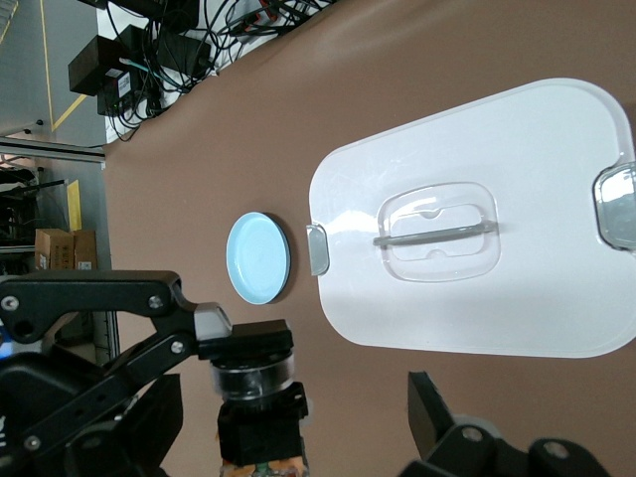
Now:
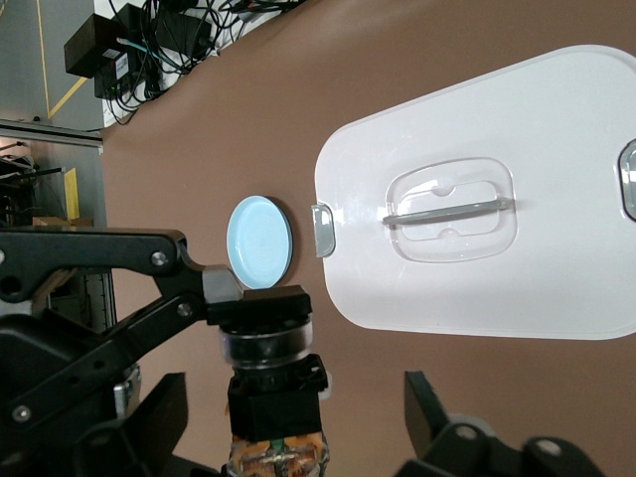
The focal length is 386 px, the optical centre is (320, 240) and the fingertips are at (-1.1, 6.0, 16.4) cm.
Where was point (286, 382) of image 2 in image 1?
[271, 410]
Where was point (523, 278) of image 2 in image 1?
[507, 298]
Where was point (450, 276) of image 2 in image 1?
[439, 295]
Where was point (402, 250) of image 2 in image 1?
[393, 270]
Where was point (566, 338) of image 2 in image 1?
[550, 356]
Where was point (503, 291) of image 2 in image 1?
[489, 310]
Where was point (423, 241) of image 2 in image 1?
[413, 262]
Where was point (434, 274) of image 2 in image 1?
[424, 293]
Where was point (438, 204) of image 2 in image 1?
[426, 226]
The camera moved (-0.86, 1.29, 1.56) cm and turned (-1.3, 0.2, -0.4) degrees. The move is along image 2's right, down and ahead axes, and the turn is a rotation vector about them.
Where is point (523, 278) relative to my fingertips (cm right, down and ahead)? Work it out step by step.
Same point in image 1: (507, 298)
Lens distortion: small
Corrected for the turn = (507, 298) rotated by (1.3, -0.2, 0.4) degrees = (504, 290)
Parallax in x = 504 - 523 = -19 px
Pixels from centre = 504 - 320 = 184 px
Depth = (focal length × move right - pixels from centre × move ahead) / parallax = (386 × (-0.86) - 184 × 1.56) / (-19) = (-331.96 - 287.04) / (-19) = -619 / (-19) = 32.6 cm
Right of the camera ≈ 17.3 cm
Down from the camera ≈ 3.3 cm
From the fingertips = (right, down, depth) - fingertips = (17.3, 3.3, 32.6) - (-1.1, 6.0, 16.4) = (18.4, -2.7, 16.2) cm
Is that point where the fingertips would close? no
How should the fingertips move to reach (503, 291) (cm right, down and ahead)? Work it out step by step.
Same point in image 1: (489, 310)
Lens distortion: small
Corrected for the turn = (489, 310) rotated by (1.3, -0.2, 0.4) degrees = (486, 302)
Parallax in x = 486 - 503 = -17 px
Pixels from centre = 486 - 320 = 166 px
Depth = (focal length × move right - pixels from centre × move ahead) / parallax = (386 × (-0.86) - 166 × 1.56) / (-17) = (-331.96 - 258.96) / (-17) = -590.92 / (-17) = 34.8 cm
Right of the camera = (x - centre x) × depth / focal length = (503 - 320) × 34.8 / 386 = 16.5 cm
Down from the camera = (y - centre y) × depth / focal length = (291 - 240) × 34.8 / 386 = 4.6 cm
From the fingertips = (right, down, depth) - fingertips = (16.5, 4.6, 34.8) - (-1.1, 6.0, 16.4) = (17.6, -1.4, 18.4) cm
Is that point where the fingertips would close? no
